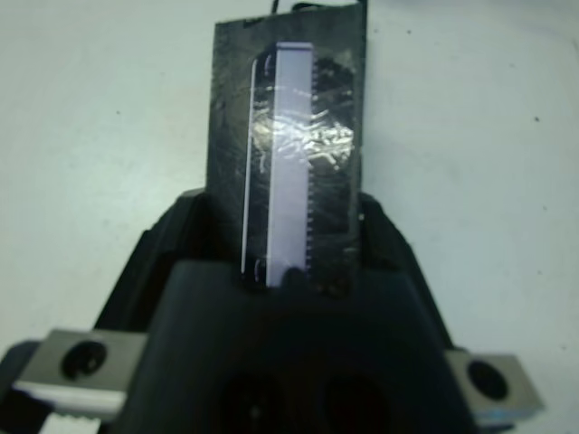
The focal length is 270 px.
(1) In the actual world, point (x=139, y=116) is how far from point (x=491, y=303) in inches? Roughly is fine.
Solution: 7 inches
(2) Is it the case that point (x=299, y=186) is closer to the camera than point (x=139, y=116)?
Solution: yes
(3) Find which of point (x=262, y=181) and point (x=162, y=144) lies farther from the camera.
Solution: point (x=162, y=144)
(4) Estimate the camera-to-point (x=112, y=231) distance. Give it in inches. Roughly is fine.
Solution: 4 inches
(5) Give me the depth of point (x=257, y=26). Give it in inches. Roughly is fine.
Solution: 4 inches
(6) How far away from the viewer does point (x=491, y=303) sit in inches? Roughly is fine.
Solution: 4 inches
